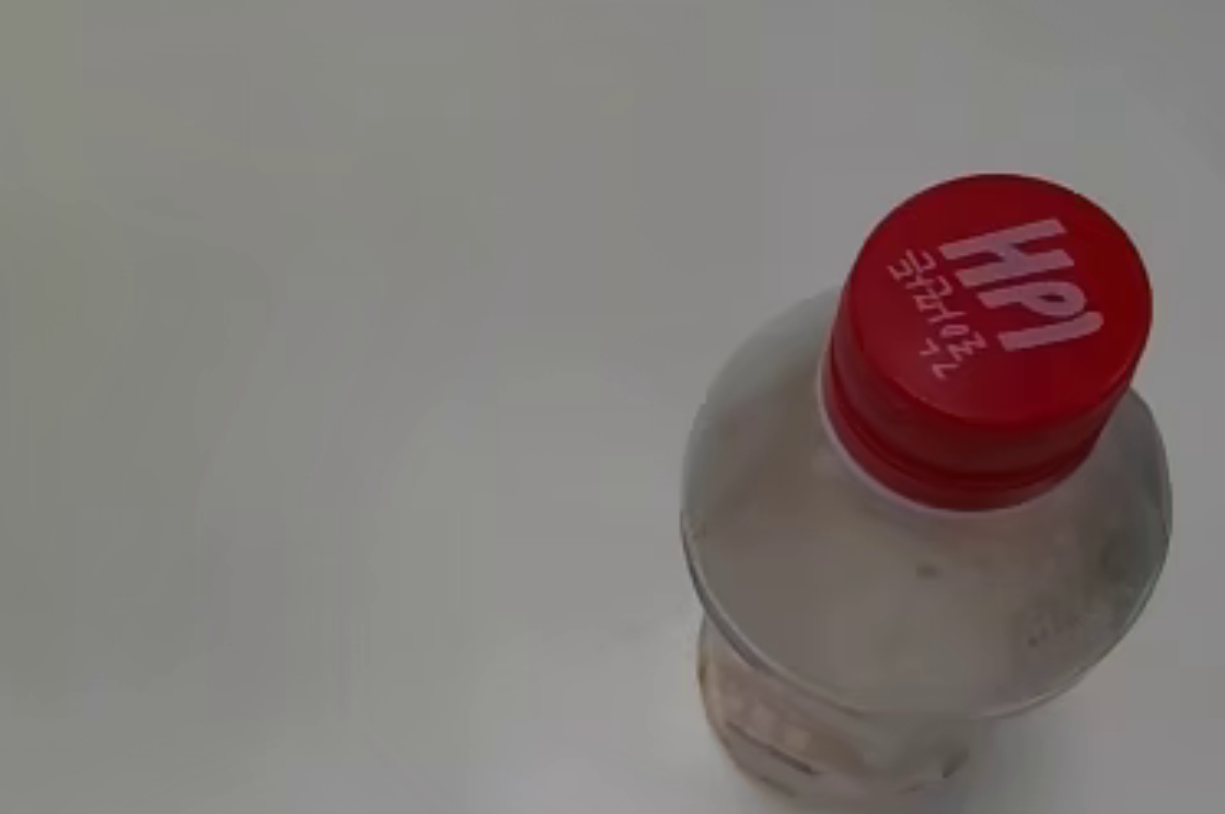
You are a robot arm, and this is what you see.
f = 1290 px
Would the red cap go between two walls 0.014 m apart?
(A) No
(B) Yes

(A)

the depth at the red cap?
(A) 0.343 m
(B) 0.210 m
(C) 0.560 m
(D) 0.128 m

(D)

